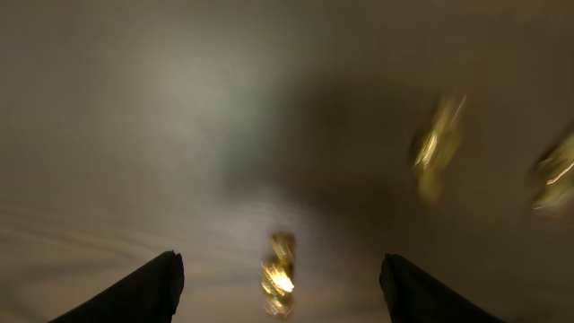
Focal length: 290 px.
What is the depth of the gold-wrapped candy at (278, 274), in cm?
20.3
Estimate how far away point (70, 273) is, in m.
0.202
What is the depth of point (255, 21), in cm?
17.4
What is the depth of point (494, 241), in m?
0.195
